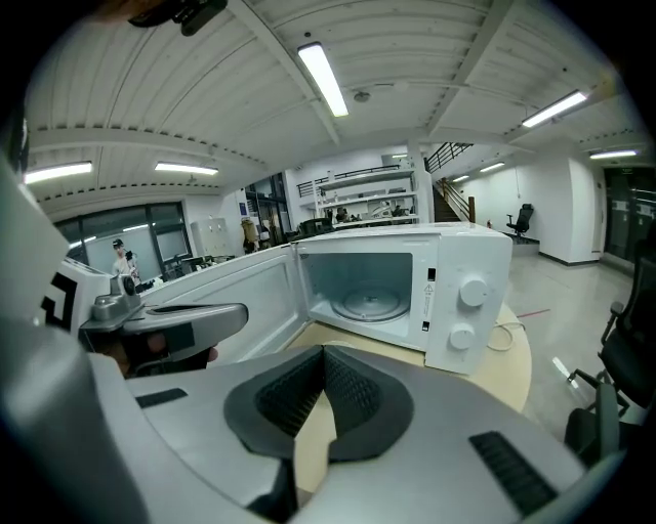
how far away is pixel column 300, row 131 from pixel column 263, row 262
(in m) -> 3.22 metres
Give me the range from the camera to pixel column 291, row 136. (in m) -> 2.42 metres
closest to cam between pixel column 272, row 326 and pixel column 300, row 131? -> pixel column 272, row 326
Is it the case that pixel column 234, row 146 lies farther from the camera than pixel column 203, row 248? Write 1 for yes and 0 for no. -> 0
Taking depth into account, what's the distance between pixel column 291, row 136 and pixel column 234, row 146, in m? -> 1.11 metres
